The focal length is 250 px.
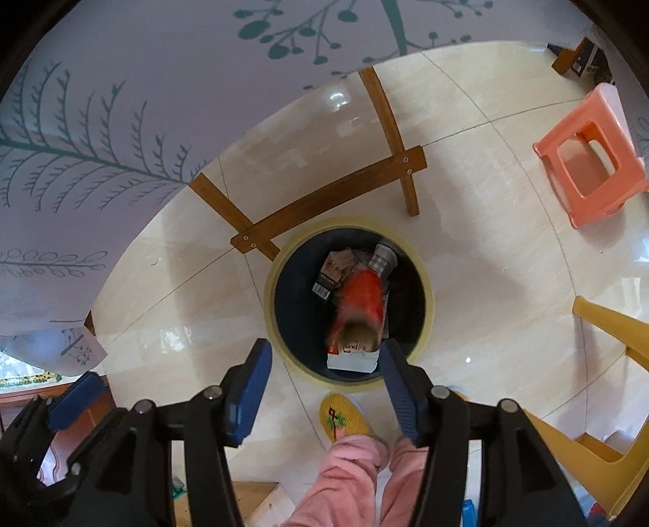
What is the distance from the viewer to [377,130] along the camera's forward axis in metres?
0.570

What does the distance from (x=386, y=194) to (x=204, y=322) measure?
2.184 ft

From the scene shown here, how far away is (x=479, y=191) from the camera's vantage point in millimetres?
476

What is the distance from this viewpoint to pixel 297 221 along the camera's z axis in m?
0.472

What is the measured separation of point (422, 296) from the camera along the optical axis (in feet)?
1.026

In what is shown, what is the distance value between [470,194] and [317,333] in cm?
46.1

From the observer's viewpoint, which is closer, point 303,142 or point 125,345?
point 303,142

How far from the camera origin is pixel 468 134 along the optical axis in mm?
479

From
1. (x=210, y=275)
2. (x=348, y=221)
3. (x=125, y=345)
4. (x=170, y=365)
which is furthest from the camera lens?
(x=125, y=345)

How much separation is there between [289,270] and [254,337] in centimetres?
36.4

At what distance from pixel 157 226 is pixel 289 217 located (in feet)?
2.461

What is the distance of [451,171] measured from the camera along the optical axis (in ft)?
1.633

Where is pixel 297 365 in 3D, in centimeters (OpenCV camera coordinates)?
(-4.1, 12.7, 34.3)

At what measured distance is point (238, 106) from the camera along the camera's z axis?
2.53 inches

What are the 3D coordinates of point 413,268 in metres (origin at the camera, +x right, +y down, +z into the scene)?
(0.117, -0.013, 0.314)

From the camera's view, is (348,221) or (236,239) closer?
(348,221)

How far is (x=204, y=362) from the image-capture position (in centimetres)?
73.7

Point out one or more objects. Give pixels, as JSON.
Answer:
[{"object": "red packet", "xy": [363, 300]}]
